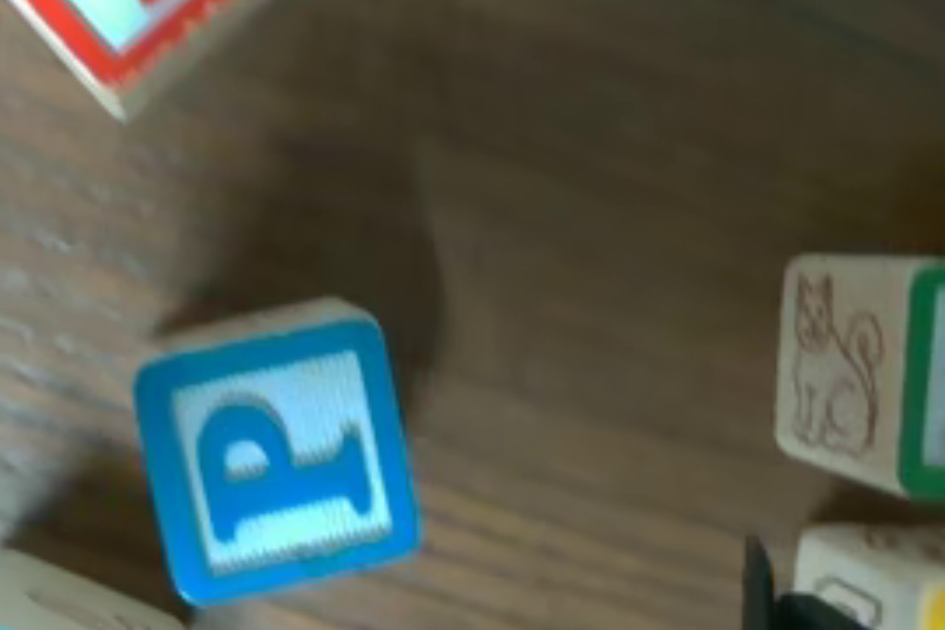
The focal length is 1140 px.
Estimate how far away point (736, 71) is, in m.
0.168
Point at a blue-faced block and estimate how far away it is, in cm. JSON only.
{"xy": [264, 397], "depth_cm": 13.2}
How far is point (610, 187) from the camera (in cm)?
16.7
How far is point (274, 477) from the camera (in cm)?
13.2
